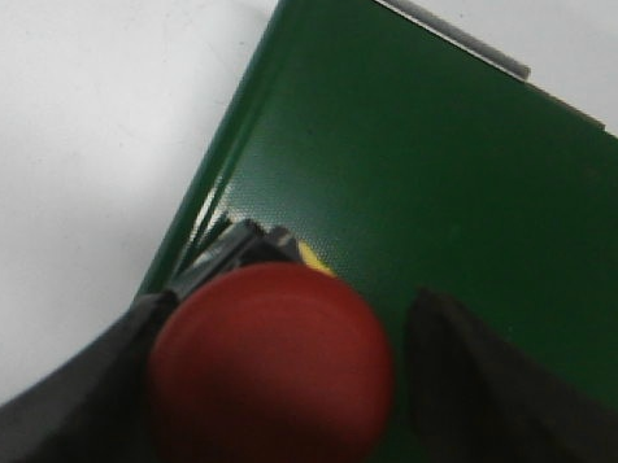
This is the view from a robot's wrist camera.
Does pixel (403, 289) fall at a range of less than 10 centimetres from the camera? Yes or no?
No.
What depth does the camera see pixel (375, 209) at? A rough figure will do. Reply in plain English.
19 centimetres or so.
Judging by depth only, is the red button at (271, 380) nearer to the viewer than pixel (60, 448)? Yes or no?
No.
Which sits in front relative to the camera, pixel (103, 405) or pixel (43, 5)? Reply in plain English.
Pixel (103, 405) is nearer.
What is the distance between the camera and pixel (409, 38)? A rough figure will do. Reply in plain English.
The depth is 19 centimetres.
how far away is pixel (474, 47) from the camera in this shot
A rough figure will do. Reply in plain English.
That's 19 centimetres.
